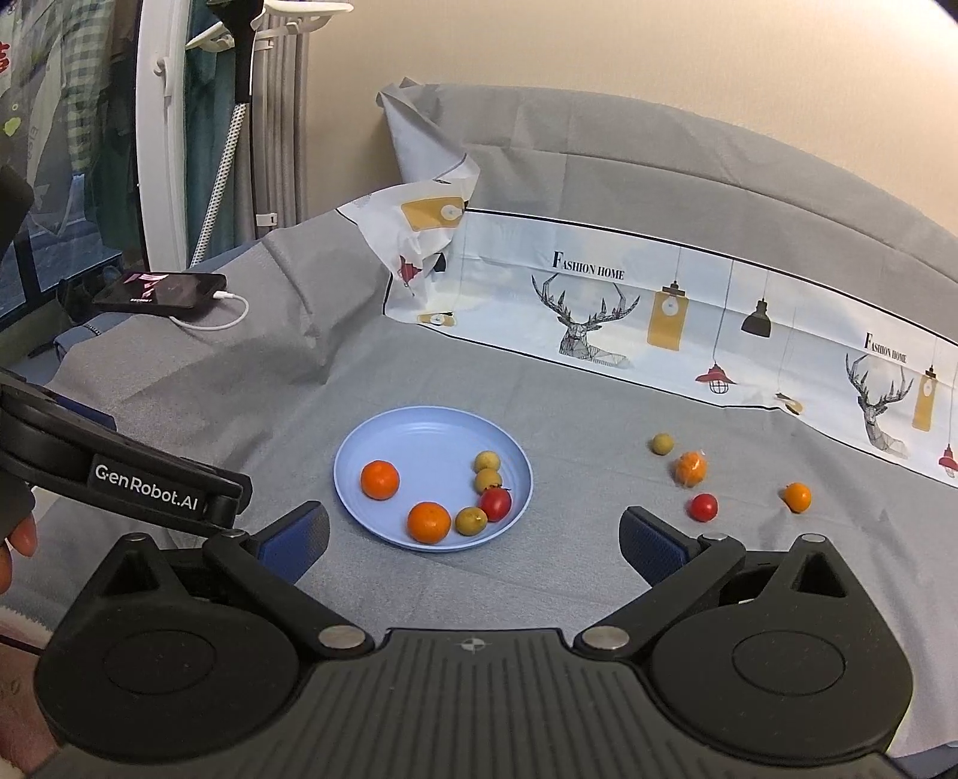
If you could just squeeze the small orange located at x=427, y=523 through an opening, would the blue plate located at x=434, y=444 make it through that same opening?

no

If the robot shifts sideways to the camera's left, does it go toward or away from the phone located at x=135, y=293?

toward

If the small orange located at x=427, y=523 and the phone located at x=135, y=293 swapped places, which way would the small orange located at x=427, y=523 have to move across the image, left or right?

left

